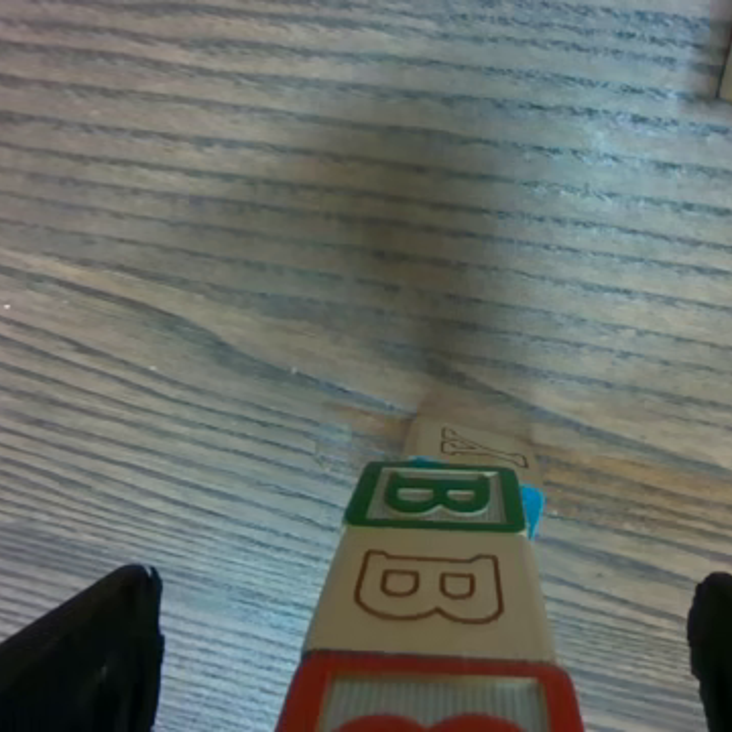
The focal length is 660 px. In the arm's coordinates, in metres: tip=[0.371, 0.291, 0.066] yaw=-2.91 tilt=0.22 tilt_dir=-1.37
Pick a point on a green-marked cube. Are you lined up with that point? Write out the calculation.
Green-marked cube: pixel (423, 495)
Going straight down, the gripper lands at: (442, 465)
Offset right in the picture ≈ -0.003 m
Offset up in the picture ≈ 0.008 m (measured in the arm's xy plane; from this camera angle, the point appears below the landing spot)
Picture right, in the arm's axes = (cos(yaw), sin(yaw)) = (cos(-2.91), sin(-2.91)) = (-0.973, -0.230)
Picture up, in the arm's axes = (-sin(yaw), cos(yaw)) = (0.230, -0.973)
Move = offset right × picture right + offset up × picture up = -0.003 × (-0.973, -0.230) + 0.008 × (0.230, -0.973) = (0.005, -0.007) m
Goal = tip + move = (0.371, 0.291) + (0.005, -0.007) = (0.376, 0.284) m
Length of the move = √(0.005² + (-0.007)²) = 0.009 m
Lined up (within 0.02 m)? 0.009 < 0.02, so yes
